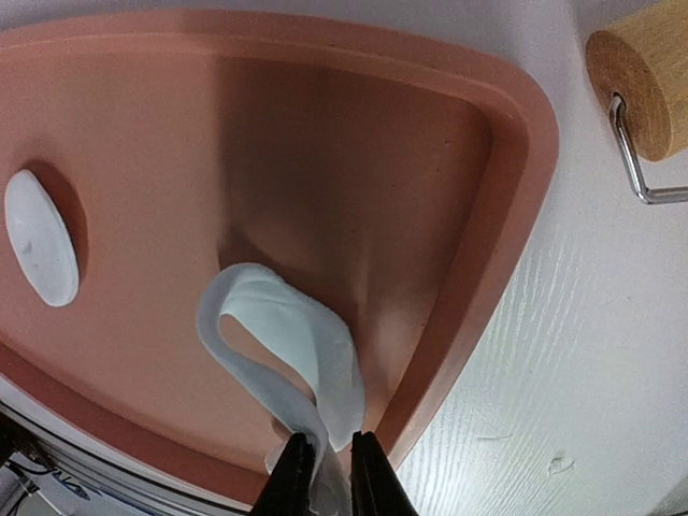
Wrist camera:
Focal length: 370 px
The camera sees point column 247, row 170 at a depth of 4 in.
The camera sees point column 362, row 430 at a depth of 6 in.
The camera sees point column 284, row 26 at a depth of 3 in.
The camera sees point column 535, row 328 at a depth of 5 in.
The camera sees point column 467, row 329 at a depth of 4 in.
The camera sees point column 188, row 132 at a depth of 4 in.
